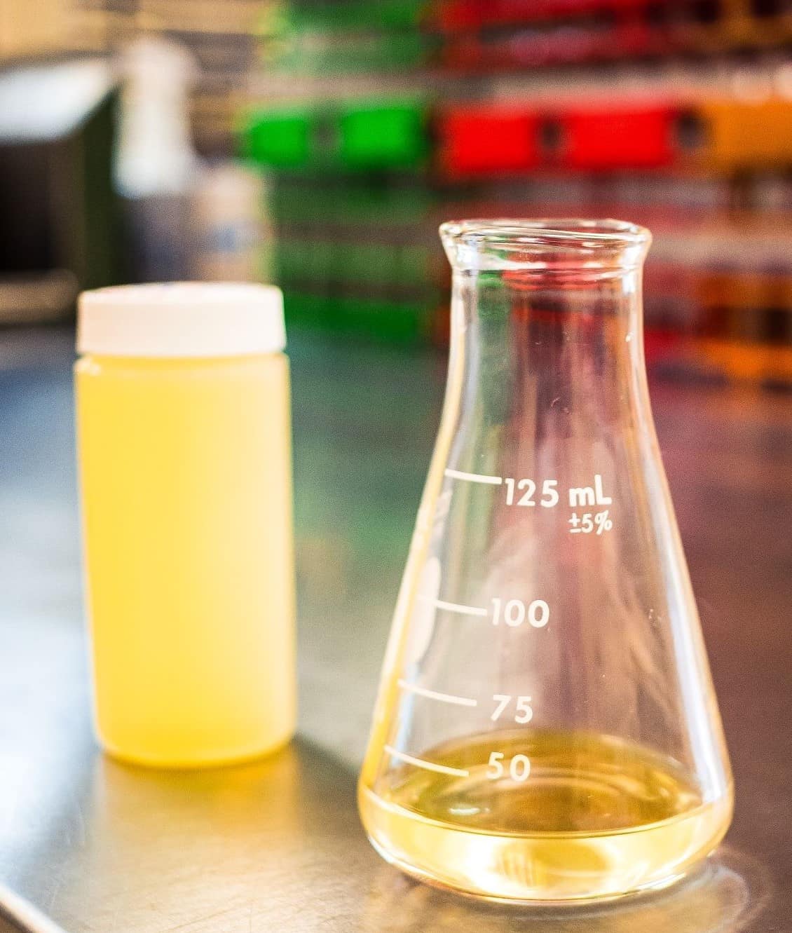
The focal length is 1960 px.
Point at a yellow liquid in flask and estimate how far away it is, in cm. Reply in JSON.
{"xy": [544, 818], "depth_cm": 33.1}
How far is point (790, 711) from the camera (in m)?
0.427
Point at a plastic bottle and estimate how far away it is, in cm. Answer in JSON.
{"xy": [188, 521], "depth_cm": 39.9}
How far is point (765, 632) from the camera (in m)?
0.495
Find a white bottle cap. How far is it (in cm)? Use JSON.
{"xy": [182, 319], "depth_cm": 38.9}
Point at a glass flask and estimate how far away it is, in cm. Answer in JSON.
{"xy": [546, 598], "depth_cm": 34.4}
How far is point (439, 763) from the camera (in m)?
0.347
